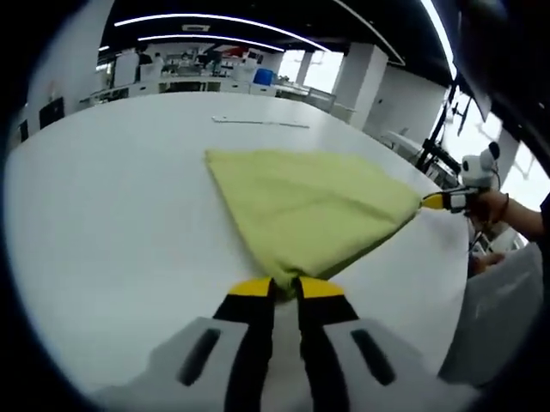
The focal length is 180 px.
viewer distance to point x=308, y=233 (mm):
166
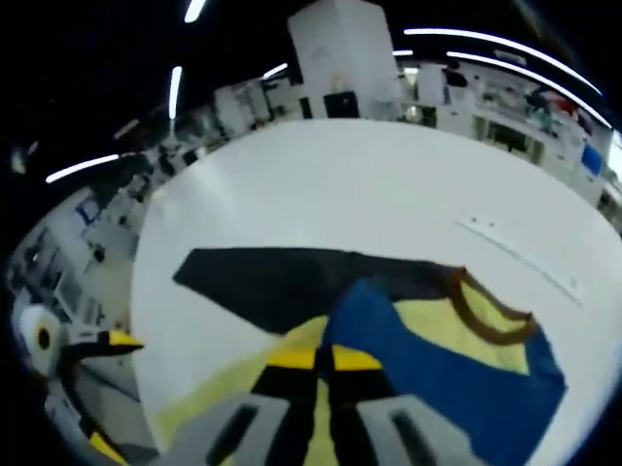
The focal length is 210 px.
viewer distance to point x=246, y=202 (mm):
464
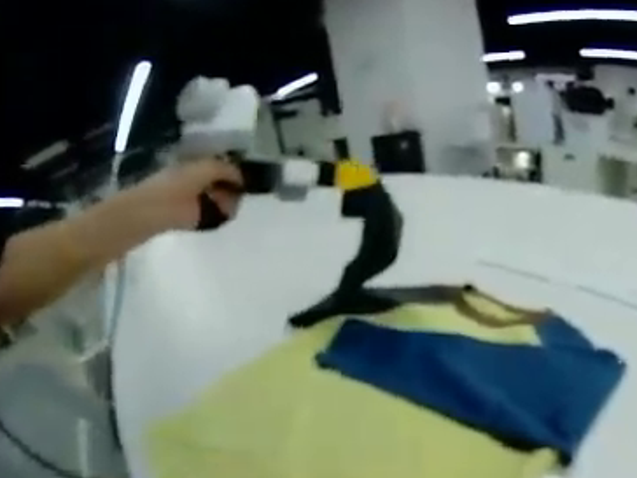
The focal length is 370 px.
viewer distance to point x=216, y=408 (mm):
364
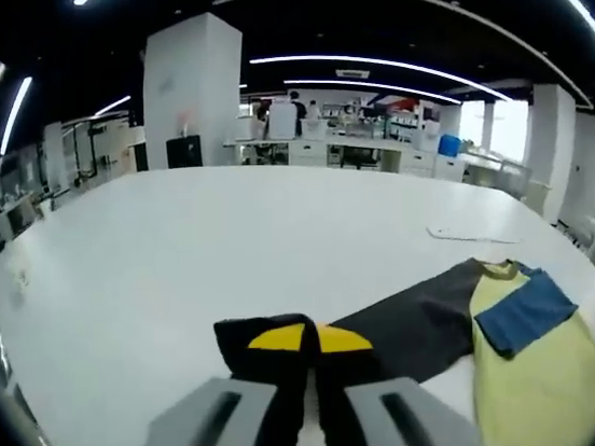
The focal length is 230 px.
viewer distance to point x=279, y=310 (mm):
273
